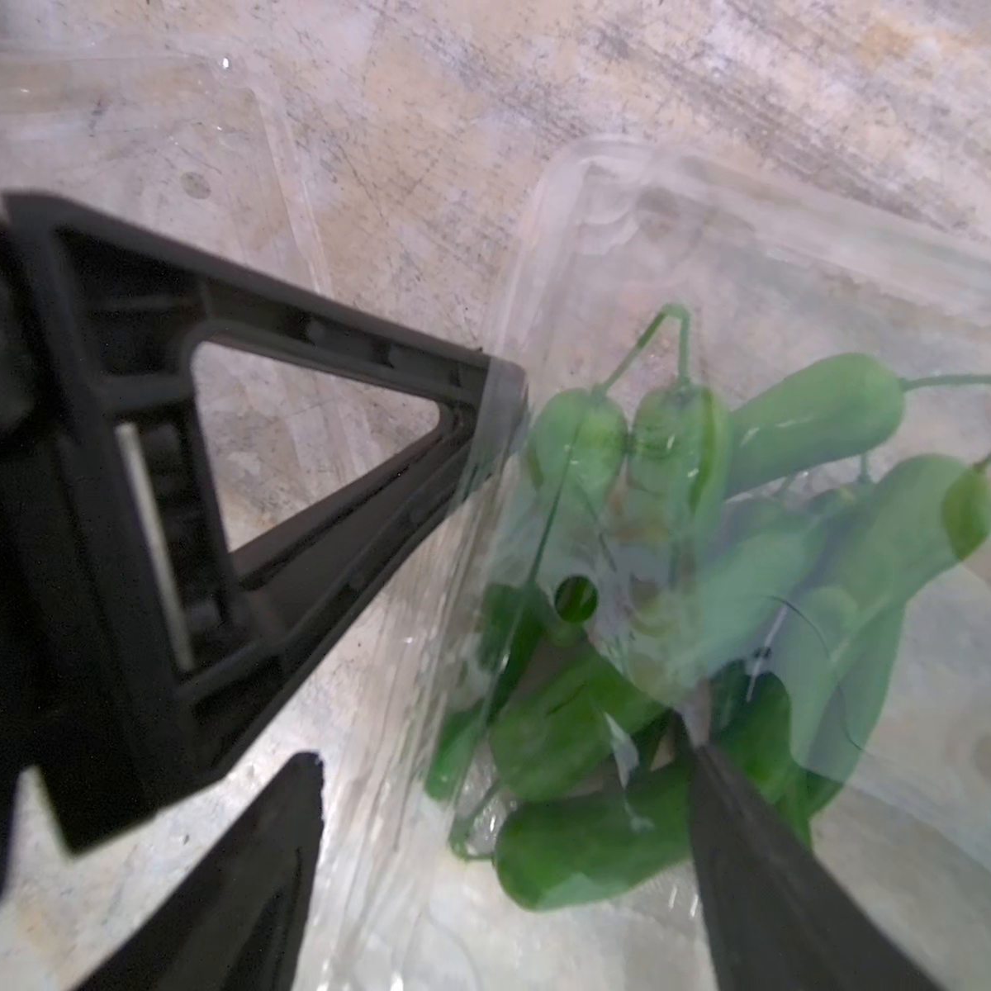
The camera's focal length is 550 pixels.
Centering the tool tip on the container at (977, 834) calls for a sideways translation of 13.0 centimeters to the right.
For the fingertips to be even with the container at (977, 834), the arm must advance 3.4 centimeters.
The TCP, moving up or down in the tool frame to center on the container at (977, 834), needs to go 6.3 centimeters down.
